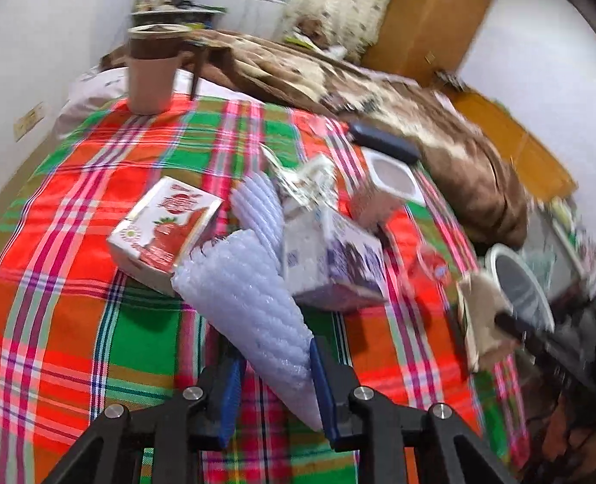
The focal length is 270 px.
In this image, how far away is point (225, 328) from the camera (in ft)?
0.325

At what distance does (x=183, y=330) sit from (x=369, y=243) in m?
0.134

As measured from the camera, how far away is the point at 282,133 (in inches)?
14.06

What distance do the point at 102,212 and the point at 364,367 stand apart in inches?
9.58

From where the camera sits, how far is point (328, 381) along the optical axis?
0.081m

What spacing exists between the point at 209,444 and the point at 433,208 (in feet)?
1.297

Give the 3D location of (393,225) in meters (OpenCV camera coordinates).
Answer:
(0.110, -0.020, 0.291)

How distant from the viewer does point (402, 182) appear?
25.5 centimetres

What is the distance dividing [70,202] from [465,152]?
133.3 cm

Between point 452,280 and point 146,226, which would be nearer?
point 146,226

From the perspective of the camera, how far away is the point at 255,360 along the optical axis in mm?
101

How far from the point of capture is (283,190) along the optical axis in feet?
0.681

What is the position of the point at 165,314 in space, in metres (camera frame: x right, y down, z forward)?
(-0.084, 0.044, 0.149)

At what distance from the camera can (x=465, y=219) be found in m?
0.852

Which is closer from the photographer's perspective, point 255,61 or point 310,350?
point 310,350

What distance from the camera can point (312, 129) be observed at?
39.7 cm

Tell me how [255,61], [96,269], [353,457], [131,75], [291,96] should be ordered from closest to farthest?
1. [353,457]
2. [96,269]
3. [131,75]
4. [291,96]
5. [255,61]

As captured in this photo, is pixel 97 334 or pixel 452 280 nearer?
pixel 97 334

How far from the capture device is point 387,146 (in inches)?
16.58

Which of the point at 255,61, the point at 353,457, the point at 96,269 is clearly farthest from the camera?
the point at 255,61

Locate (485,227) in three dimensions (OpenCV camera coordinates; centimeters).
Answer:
(76.4, -8.2, 88.9)

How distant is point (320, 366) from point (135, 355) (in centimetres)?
11.2

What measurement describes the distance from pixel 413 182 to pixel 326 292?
0.568 ft
